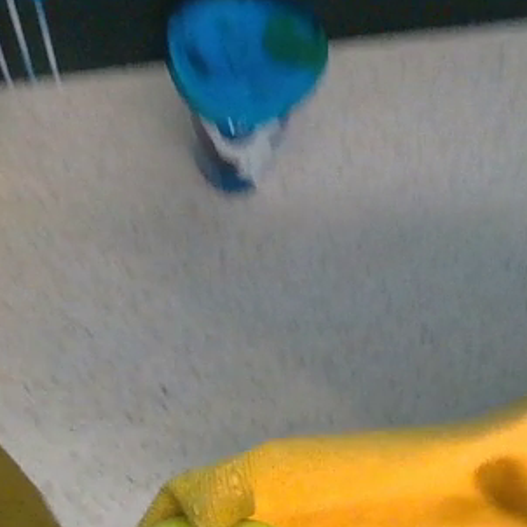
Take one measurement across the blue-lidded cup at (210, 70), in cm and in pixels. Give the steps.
True span ≈ 8.4 cm
Endpoints: (167, 47), (290, 114)
Apparent span = √((290 - 167)² + (114 - 47)²) = 140 px
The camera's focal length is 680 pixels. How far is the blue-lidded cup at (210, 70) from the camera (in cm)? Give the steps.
Depth = focal length × true span / apparent span = 680 × 8.4 / 140 = 40.8 cm
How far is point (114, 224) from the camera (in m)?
0.468
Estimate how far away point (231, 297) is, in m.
0.442
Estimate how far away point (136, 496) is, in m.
0.386
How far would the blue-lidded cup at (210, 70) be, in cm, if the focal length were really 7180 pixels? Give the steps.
Depth = focal length × true span / apparent span = 7180 × 8.4 / 140 = 430.8 cm
